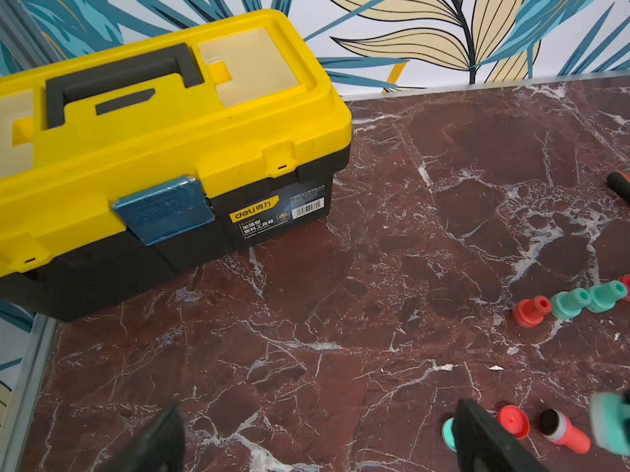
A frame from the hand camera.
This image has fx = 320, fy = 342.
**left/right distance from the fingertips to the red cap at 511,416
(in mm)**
Right 186 mm.

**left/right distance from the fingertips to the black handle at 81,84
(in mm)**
Left 210 mm.

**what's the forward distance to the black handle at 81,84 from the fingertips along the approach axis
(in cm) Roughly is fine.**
24 cm.

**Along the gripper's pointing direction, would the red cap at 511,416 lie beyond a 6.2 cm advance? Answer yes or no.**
Yes.

